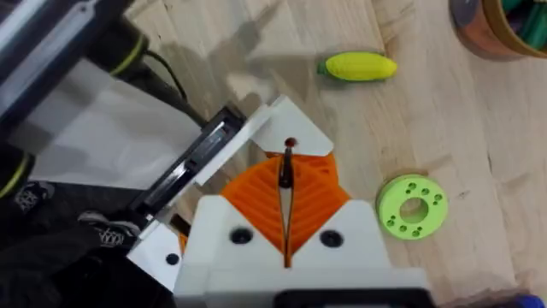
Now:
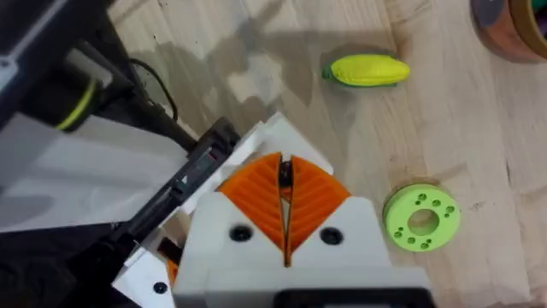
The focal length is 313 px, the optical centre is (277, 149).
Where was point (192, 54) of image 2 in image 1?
[195, 52]
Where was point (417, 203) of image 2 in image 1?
[407, 192]
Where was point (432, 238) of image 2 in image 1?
[423, 226]
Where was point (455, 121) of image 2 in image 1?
[439, 114]
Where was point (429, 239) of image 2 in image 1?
[420, 227]
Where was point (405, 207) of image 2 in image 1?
[396, 196]
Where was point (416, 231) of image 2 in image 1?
[407, 219]
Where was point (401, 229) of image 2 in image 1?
[393, 218]
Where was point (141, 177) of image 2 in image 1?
[163, 144]
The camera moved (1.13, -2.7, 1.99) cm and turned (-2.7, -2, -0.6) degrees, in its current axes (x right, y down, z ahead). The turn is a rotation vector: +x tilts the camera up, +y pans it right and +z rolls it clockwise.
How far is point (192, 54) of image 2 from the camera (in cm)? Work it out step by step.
Same point in image 1: (195, 52)
Lens distortion: small
Corrected for the turn = (195, 52) rotated by (2.7, 2, 0.6) degrees = (206, 36)
Parallax in y = 36 − 54 = -18 px
Pixels from centre = 36 − 149 = -113 px
Depth = (focal length × move down − pixels from centre × move ahead) / parallax = (313 × (-2.7) − (-113) × 1.99) / (-18) = (-845.1 − (-224.87)) / (-18) = -620.23 / (-18) = 34.5 cm
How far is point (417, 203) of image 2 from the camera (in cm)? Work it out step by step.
Same point in image 1: (407, 192)
Lens distortion: small
Corrected for the turn = (407, 192) rotated by (2.7, 2, 0.6) degrees = (419, 179)
Parallax in y = 179 − 203 = -24 px
Pixels from centre = 179 − 149 = 30 px
Depth = (focal length × move down − pixels from centre × move ahead) / parallax = (313 × (-2.7) − 30 × 1.99) / (-24) = (-845.1 − 59.7) / (-24) = -904.8 / (-24) = 37.7 cm
